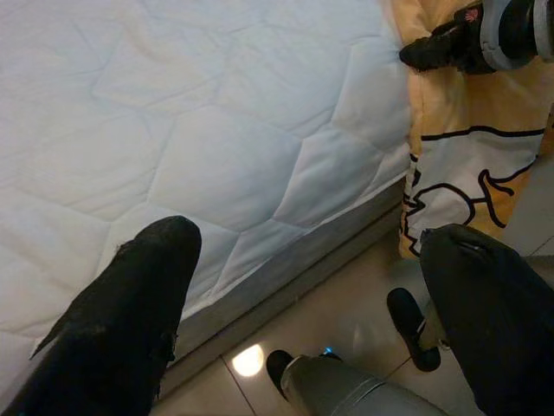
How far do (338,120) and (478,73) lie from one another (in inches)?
5.04

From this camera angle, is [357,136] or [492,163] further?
[492,163]

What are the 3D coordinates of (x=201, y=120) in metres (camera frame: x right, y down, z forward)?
(-0.072, -0.081, 0.327)

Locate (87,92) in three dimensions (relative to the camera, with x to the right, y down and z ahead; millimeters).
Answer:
(-182, -111, 338)

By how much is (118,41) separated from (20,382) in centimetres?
38.8

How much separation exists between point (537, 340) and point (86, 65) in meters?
0.408

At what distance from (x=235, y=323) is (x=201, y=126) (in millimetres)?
354

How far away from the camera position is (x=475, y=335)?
7.3 centimetres

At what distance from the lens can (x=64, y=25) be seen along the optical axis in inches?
14.64

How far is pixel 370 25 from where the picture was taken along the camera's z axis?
370 millimetres

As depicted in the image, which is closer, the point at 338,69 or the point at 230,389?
the point at 338,69

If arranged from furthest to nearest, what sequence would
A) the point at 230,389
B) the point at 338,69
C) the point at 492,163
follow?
1. the point at 230,389
2. the point at 492,163
3. the point at 338,69

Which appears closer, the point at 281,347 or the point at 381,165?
the point at 381,165

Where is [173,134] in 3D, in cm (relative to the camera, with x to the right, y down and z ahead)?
(-9.5, -6.6, 32.2)

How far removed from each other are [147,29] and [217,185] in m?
0.191

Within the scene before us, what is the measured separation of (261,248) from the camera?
1.160 ft

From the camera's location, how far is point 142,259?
7.5cm

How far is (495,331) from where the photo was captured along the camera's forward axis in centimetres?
6.8

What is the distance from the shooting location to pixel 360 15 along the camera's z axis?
37.3 centimetres

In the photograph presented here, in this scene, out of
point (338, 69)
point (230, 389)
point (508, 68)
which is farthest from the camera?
point (230, 389)

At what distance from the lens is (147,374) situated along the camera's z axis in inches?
2.72

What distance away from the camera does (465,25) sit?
29.4 centimetres

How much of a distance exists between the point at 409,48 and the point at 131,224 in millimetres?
316
